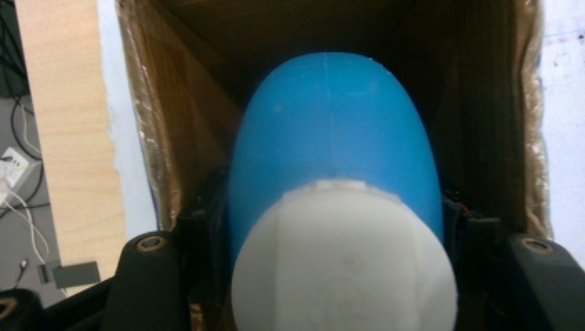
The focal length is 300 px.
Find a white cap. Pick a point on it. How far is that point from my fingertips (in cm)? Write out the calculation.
Where the fingertips would meet: at (319, 183), depth ≈ 11.2 cm
White cap: at (342, 268), depth ≈ 5.3 cm
Ahead = object depth − fingertip depth = 5.3 − 11.2 = -5.9 cm
Right of the fingertips ≈ -0.2 cm
Down from the fingertips ≈ 1.2 cm
Total distance = √(ahead² + right² + down²) = √((-5.9)² + (-0.2)² + 1.2²) = 6.0 cm
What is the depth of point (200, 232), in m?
0.067
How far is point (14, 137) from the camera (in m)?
0.860
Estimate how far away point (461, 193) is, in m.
0.075
